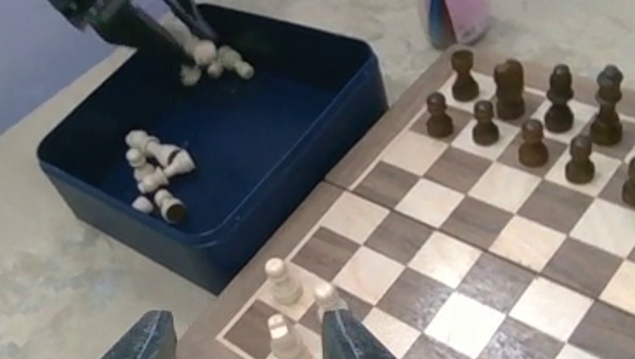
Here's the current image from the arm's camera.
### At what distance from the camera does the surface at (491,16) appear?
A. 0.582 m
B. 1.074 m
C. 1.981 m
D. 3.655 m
A. 0.582 m

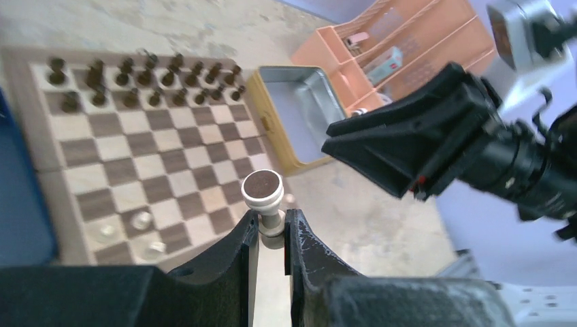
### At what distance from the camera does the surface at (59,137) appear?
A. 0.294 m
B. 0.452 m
A. 0.294 m

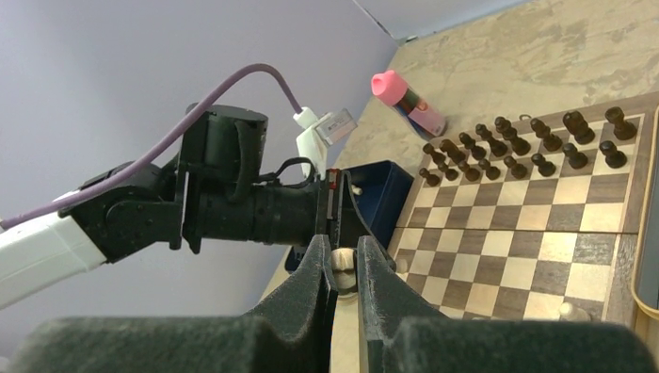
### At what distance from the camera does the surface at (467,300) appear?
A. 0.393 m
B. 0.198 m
A. 0.393 m

